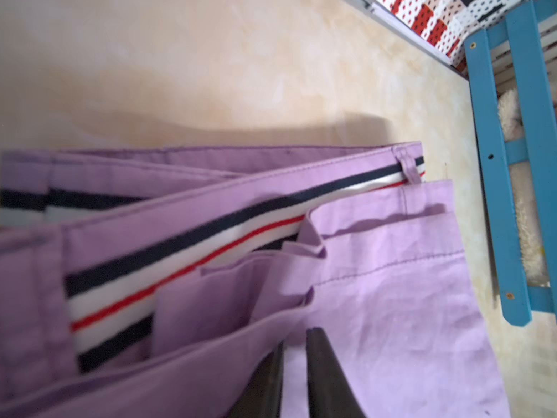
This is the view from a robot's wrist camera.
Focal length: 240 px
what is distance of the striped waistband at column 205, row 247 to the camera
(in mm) ~90 millimetres
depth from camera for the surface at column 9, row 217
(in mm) ~68 millimetres
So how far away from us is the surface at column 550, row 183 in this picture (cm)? ~21 centimetres
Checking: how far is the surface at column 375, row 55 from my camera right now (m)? ~0.18 metres
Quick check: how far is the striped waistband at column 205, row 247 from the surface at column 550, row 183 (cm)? ~31 centimetres
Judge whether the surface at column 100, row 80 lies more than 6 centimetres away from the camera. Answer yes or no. yes
